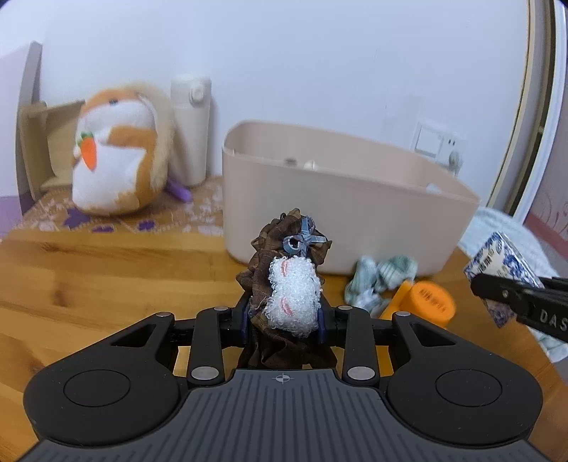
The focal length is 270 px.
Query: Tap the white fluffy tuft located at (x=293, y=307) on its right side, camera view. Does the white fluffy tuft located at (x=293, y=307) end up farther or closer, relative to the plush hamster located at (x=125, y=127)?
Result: Closer.
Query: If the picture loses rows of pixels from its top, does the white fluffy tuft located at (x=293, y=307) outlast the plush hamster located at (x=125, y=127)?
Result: Yes.
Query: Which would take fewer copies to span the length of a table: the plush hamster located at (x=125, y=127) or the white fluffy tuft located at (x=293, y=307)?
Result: The plush hamster.
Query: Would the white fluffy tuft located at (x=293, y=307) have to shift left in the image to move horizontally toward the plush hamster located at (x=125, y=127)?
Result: Yes.
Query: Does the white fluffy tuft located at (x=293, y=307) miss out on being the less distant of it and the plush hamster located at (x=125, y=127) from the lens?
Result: No.
